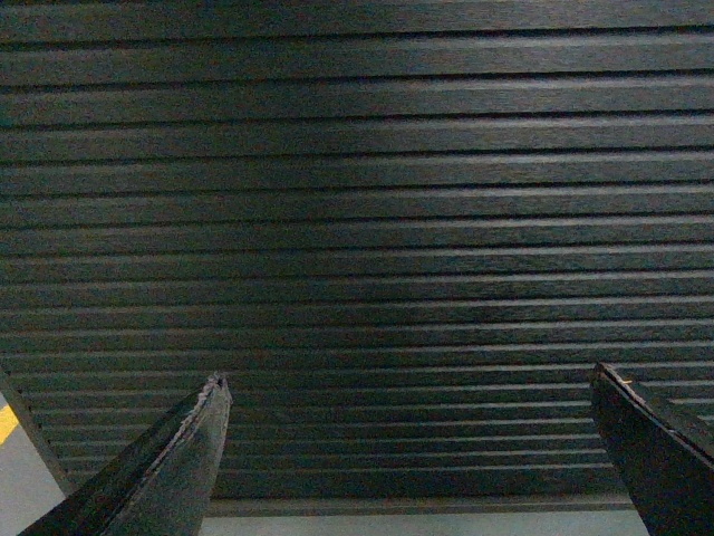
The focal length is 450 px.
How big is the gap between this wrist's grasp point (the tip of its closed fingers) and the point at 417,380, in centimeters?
28.2

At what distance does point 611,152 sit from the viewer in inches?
11.18

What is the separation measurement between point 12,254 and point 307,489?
12.66 inches

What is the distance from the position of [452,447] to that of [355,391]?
11.4 centimetres

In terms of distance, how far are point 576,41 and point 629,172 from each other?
3.58 inches

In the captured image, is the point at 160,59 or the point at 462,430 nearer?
the point at 160,59

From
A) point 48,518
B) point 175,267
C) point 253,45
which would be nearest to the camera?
point 48,518

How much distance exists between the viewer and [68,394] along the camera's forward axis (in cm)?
38.2

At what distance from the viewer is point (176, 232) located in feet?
1.009

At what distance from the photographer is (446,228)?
0.305 m

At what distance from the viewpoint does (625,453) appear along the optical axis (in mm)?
81

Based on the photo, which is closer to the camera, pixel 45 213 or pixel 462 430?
pixel 45 213

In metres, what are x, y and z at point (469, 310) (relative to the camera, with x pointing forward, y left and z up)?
(0.338, -0.077, -0.025)

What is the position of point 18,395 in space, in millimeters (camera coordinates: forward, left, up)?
(382, 296, -101)

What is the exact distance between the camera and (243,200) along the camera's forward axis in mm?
293

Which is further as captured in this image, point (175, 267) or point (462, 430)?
point (462, 430)

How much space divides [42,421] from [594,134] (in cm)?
49.2

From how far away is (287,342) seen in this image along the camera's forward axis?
35.1 centimetres

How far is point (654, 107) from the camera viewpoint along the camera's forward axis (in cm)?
26.8

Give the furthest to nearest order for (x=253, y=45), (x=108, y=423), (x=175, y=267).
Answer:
(x=108, y=423) → (x=175, y=267) → (x=253, y=45)

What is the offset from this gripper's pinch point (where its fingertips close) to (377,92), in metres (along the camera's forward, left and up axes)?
(0.161, 0.002, 0.131)

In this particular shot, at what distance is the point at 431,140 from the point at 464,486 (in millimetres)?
337

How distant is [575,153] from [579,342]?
5.94 inches

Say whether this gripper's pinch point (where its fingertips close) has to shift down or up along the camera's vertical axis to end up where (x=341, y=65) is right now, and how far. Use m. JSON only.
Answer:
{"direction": "up", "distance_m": 0.143}

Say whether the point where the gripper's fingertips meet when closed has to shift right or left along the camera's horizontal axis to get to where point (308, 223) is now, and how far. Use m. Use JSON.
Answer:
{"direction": "left", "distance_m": 0.048}

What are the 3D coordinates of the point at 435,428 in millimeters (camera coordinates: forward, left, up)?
(402, -62, -135)

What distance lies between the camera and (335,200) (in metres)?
0.294
